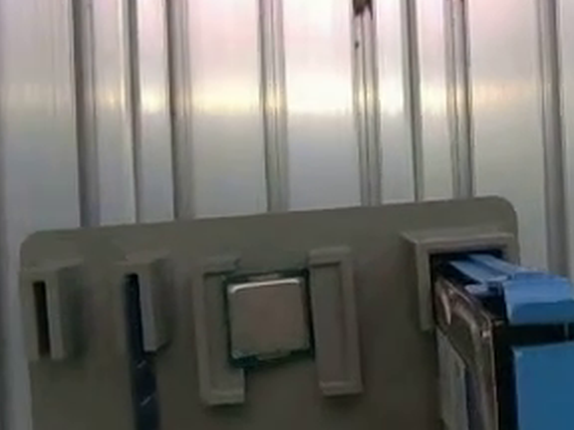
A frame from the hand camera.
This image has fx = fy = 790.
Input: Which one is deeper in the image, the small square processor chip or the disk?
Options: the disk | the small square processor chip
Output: the small square processor chip
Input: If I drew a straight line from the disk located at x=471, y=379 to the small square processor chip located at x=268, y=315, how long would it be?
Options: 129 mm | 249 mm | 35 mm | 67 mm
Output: 129 mm
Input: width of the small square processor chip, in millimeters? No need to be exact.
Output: 31 mm
